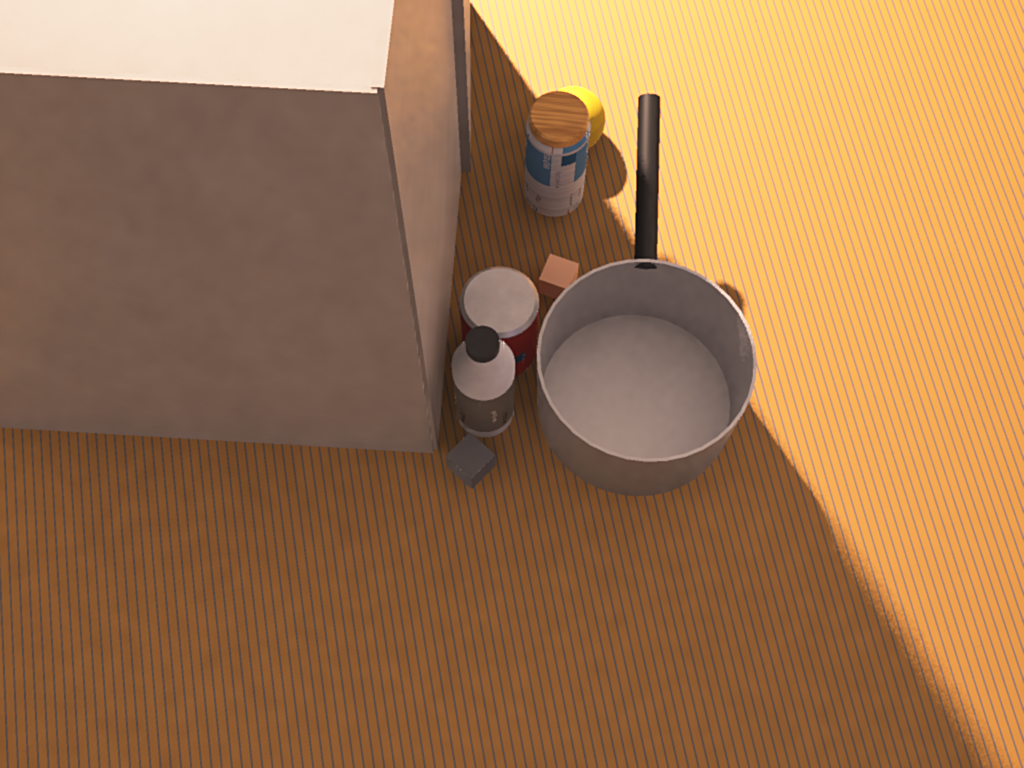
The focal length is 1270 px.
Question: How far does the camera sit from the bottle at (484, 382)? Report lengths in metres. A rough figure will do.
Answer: 1.1

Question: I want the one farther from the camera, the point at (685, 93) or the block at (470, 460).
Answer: point at (685, 93)

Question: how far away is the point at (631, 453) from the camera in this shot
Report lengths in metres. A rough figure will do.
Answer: 1.2

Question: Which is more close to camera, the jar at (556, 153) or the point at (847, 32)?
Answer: jar at (556, 153)

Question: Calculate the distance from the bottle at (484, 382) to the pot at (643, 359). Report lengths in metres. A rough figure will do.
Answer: 0.2

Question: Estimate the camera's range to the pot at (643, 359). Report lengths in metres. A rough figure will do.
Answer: 1.3

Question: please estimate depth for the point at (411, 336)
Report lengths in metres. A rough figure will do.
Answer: 1.0

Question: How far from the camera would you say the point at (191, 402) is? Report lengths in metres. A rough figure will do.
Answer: 1.1

